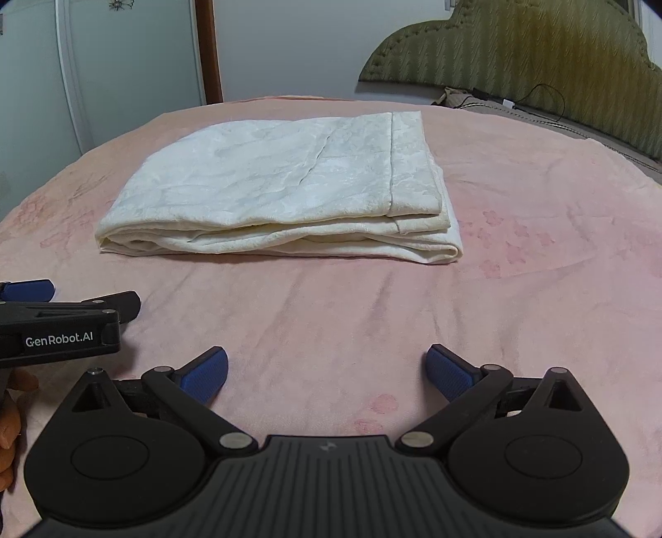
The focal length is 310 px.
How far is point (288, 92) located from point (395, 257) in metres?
1.423

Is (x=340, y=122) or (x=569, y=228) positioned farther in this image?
(x=340, y=122)

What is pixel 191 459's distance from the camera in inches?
1.93

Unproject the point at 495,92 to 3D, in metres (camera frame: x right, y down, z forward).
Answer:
(0.711, -0.816, 1.013)

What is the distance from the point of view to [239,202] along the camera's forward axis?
0.225m

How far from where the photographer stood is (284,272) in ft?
0.714

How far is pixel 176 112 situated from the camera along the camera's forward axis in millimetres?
633

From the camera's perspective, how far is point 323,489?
0.147 feet

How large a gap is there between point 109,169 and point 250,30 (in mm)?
1231

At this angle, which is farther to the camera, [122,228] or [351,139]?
[351,139]

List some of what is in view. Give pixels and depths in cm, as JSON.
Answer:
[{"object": "pink bed", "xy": [538, 257], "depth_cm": 22.2}]

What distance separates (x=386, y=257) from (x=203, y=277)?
0.136 metres

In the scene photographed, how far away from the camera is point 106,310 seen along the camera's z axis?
0.129m

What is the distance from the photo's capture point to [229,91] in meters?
1.324

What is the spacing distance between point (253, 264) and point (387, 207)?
105mm

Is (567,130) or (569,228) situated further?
(567,130)

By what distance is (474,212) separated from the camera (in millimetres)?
271

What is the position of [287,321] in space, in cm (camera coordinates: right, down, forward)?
(-2.6, 2.4, 18.6)
